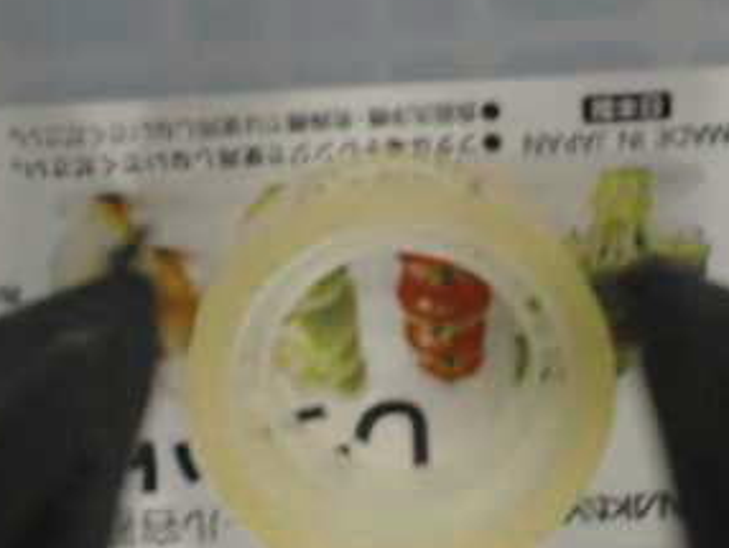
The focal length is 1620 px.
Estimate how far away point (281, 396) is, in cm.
17.1
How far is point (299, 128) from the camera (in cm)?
16.5
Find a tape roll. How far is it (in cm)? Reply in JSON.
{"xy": [398, 360], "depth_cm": 17.1}
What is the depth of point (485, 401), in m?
0.172
